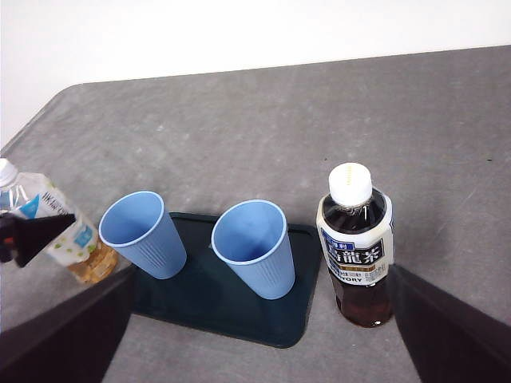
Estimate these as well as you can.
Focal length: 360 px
Can I get the width of the white cap near (350, 183)?
=> 30 millimeters.
What's the grasp width for the blue cup near (137, 227)?
=> 74 millimeters.
How far do you reckon the bottle near (354, 219) is from the dark tray near (206, 298)?
=> 256 millimeters.
